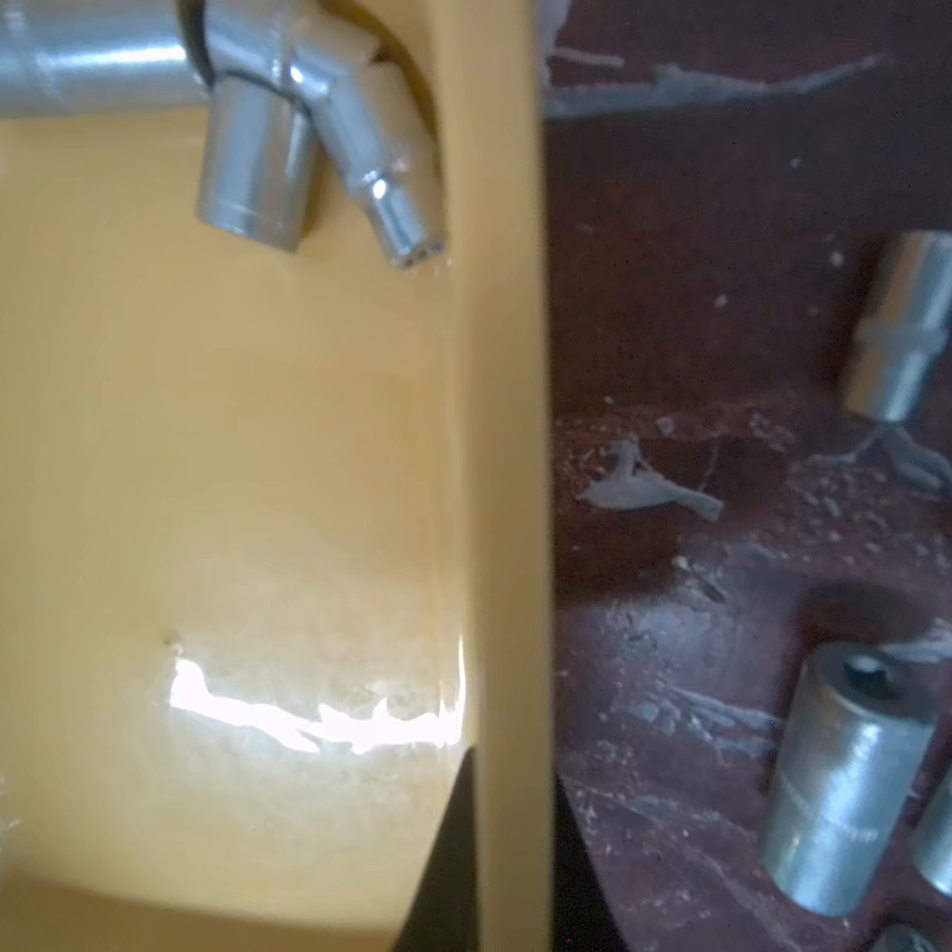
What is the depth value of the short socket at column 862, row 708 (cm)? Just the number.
8.9

